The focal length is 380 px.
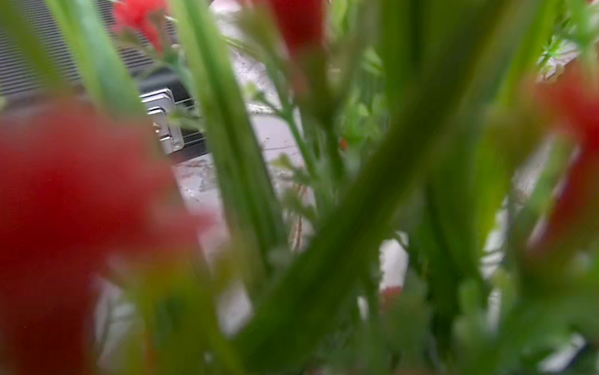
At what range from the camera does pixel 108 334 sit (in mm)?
69

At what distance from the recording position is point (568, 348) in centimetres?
7.6

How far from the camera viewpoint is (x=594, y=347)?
0.247 ft

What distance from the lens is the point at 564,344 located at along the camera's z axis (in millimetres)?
76

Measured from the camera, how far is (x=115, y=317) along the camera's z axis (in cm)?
6.9

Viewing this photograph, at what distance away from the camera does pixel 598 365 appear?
7.5cm
